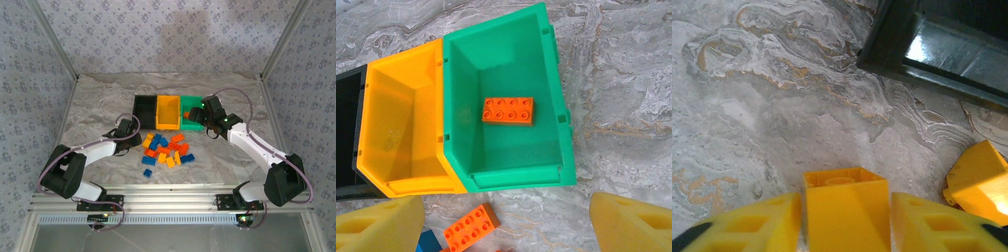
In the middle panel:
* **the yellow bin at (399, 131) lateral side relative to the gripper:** Left.
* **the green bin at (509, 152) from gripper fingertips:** 166 millimeters.
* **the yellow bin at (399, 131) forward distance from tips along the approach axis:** 195 millimeters.
